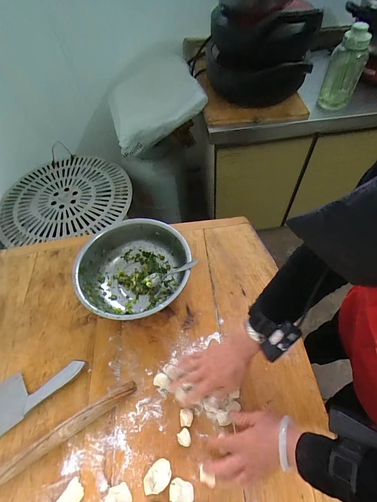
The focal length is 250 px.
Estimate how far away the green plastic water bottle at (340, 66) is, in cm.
80.5
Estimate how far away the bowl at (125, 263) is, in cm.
58.3
